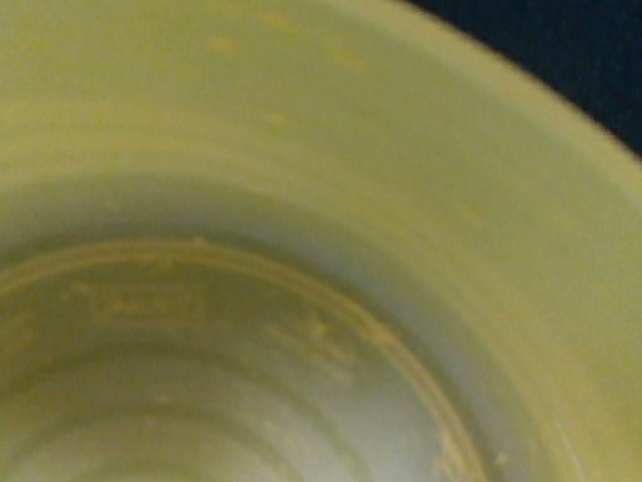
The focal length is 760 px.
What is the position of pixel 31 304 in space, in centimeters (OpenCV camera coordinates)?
(-3.3, 0.7, 8.8)

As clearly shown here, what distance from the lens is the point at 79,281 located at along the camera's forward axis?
0.288 ft

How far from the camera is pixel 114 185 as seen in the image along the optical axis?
0.266 ft

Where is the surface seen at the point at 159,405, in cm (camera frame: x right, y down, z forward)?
(-1.8, 1.9, 8.7)

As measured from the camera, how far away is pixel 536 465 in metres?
0.078

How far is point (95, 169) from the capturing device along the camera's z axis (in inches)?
3.09

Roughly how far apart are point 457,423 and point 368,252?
23mm

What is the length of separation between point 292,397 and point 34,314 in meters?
0.031

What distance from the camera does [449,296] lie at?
0.244 feet

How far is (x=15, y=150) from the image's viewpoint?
7.4 cm

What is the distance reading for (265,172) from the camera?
7.2cm

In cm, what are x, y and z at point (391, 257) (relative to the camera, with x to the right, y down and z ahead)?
(0.7, 0.2, 7.6)

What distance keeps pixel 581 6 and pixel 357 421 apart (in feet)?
0.174

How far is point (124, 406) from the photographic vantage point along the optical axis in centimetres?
8.7

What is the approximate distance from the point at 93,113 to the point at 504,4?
1.86 inches

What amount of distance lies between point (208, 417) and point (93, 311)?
0.058ft

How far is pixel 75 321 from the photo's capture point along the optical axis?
88 mm
